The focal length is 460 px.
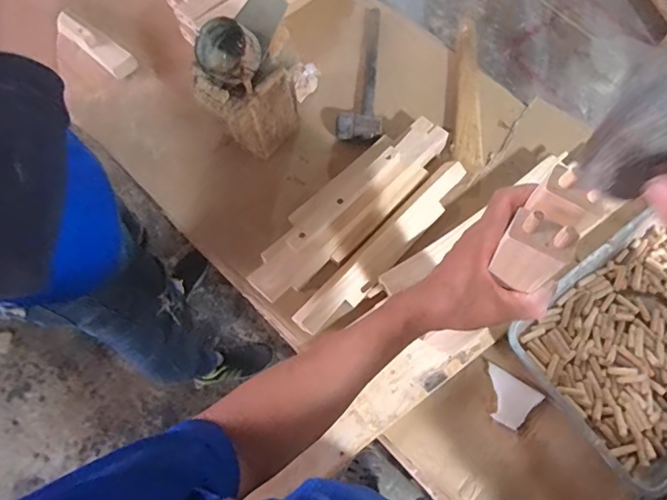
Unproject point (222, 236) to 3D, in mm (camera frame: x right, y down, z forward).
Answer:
(-175, -22, 773)

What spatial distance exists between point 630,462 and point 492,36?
6.283 ft

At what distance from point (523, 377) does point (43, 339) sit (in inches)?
58.51

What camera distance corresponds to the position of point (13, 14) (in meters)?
0.421

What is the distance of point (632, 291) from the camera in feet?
2.304

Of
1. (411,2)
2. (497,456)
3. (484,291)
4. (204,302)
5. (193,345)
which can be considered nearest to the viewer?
(484,291)

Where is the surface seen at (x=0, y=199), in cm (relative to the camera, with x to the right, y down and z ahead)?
(-25.6, -3.9, 39.0)

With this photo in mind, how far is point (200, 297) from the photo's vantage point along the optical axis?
1587 mm

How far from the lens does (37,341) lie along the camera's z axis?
61.38 inches

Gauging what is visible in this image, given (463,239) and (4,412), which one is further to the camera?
(4,412)

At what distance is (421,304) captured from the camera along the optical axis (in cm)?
40.9

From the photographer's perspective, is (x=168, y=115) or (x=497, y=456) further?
(x=168, y=115)

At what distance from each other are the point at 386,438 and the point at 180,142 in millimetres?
622

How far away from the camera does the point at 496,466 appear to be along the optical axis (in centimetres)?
63.0

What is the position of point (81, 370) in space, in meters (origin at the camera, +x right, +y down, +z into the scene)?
(-0.768, 0.372, 1.523)

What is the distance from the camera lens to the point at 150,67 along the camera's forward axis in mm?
939

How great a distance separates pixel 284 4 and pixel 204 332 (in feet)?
3.730

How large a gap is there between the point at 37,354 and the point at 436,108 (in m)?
1.422

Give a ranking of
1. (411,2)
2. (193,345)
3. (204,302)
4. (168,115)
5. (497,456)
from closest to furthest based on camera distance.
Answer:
1. (497,456)
2. (168,115)
3. (193,345)
4. (204,302)
5. (411,2)

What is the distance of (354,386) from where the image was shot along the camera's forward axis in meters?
0.432

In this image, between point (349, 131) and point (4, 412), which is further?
point (4, 412)

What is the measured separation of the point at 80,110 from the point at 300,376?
716mm

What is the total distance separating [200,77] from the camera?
2.366ft
